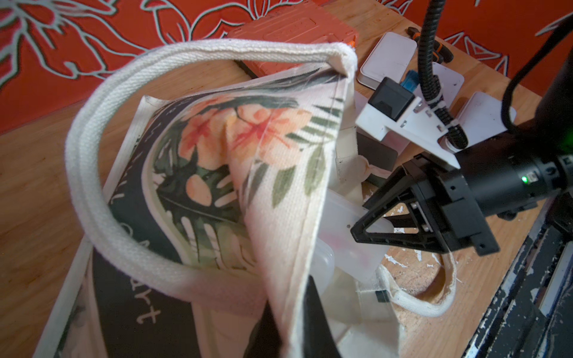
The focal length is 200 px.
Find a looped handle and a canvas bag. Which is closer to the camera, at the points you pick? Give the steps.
Looped handle: pixel (192, 52), depth ≈ 11.8 cm
Canvas bag: pixel (275, 118), depth ≈ 9.4 cm
Depths: 9.4 < 11.8
Answer: canvas bag
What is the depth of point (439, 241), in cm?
18.1
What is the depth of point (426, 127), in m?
0.166
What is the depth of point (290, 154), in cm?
8.2
